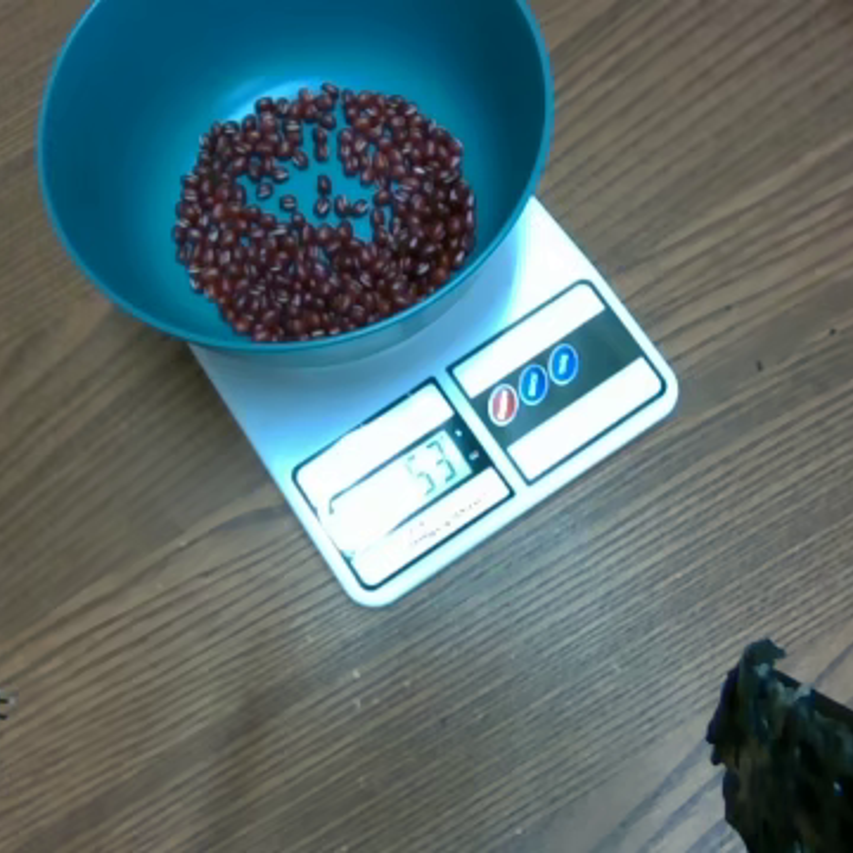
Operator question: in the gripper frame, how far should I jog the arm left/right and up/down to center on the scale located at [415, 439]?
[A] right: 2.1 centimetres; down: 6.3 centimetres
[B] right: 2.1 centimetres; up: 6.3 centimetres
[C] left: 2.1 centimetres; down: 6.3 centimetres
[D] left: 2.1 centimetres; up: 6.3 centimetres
[A]
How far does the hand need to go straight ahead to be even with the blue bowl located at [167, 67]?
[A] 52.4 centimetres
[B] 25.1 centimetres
[B]
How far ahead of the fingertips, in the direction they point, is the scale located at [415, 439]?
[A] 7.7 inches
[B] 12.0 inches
[A]
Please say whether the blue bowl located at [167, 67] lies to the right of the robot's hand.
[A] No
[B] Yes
[A]
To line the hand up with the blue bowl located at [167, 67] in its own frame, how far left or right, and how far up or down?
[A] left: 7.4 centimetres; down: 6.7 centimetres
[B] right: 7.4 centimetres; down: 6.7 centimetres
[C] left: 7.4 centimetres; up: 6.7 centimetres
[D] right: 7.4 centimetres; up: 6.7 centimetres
[C]
